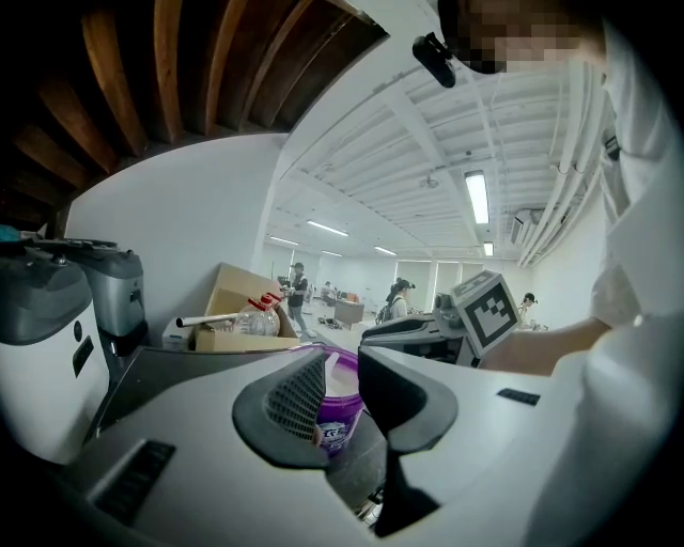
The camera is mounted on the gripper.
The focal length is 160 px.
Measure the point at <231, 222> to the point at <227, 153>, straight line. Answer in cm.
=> Around 61.0 cm, point to point.
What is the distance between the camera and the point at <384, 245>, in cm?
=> Depth: 435.4 cm.
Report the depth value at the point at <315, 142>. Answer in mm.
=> Approximately 1292 mm.
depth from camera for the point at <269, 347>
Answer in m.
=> Roughly 0.699 m from the viewpoint.
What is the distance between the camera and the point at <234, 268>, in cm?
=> Looks like 120.6 cm.
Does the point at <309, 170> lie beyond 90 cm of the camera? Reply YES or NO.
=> YES.
